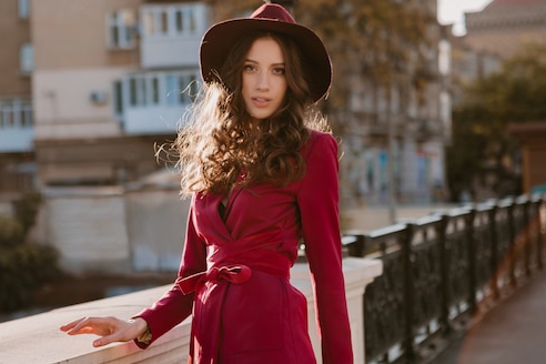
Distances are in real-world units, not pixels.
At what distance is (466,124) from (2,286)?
3347cm

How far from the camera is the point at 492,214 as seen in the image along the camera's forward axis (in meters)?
10.9

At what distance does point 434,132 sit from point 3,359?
159 feet

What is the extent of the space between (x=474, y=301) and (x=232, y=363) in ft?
24.6

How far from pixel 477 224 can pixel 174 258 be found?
884 inches

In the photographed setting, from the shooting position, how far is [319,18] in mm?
27430

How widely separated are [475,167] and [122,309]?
54.5 meters

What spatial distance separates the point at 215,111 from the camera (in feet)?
9.00

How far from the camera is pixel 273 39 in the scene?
267cm

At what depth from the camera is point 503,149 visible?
54.7m

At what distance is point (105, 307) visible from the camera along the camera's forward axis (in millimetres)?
3419

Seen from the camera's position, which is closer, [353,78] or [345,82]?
[345,82]

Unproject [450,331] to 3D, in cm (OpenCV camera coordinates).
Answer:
(155, 131, 837)

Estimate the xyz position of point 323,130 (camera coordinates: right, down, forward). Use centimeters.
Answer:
(16, -16, 303)

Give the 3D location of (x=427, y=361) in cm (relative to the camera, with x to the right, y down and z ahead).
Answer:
(118, 137, 727)

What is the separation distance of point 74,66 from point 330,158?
3626 centimetres

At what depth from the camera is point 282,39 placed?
268cm

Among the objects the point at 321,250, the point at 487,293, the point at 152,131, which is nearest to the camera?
the point at 321,250

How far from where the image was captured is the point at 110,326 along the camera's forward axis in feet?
8.93

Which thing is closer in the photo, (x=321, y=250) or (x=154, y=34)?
(x=321, y=250)

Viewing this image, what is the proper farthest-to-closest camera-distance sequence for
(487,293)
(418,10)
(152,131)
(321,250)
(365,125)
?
(365,125), (152,131), (418,10), (487,293), (321,250)

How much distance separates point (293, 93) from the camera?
2681 mm
